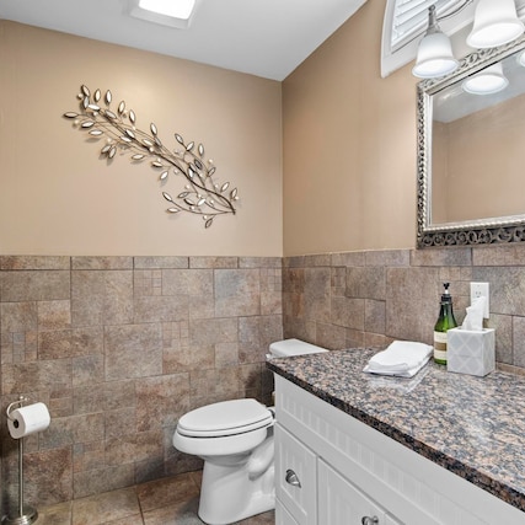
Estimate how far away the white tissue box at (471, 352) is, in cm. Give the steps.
Endpoints: (471, 330), (471, 375)
True span ≈ 14.5 cm
Span in pixels = 375 - 330 = 45 px
Focal length ≈ 420 px
Distance = focal length * true span / span in pixels = 420 * 14.5 / 45 = 135.3 cm
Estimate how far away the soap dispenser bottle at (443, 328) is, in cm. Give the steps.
Endpoints: (449, 283), (433, 359)
True span ≈ 27.5 cm
Span in pixels = sqrt((449 - 433)^2 + (359 - 283)^2) = 78 px
Distance = focal length * true span / span in pixels = 420 * 27.5 / 78 = 148.1 cm
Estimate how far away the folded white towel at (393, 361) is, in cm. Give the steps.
Endpoints: (363, 370), (432, 347)
True span ≈ 24.3 cm
Span in pixels = sqrt((432 - 363)^2 + (370 - 347)^2) = 73 px
Distance = focal length * true span / span in pixels = 420 * 24.3 / 73 = 139.8 cm
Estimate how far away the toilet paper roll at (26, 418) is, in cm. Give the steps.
Endpoints: (7, 427), (49, 412)
True span ≈ 21.3 cm
Span in pixels = sqrt((49 - 7)^2 + (427 - 412)^2) = 45 px
Distance = focal length * true span / span in pixels = 420 * 21.3 / 45 = 198.8 cm
